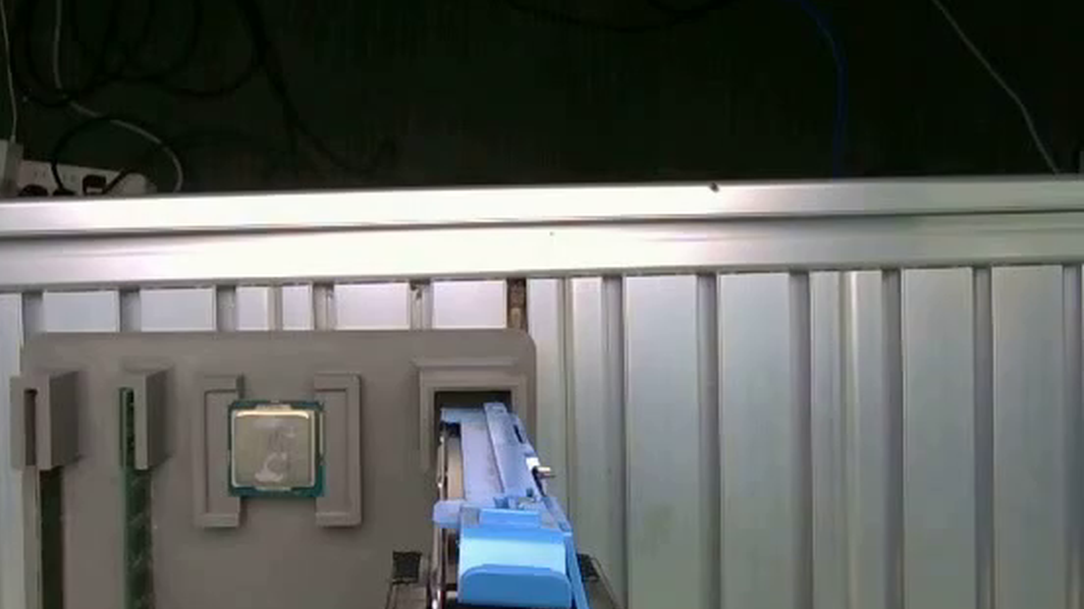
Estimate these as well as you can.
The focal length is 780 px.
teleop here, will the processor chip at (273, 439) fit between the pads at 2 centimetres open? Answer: Nope
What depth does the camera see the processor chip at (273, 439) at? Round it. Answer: 12 inches
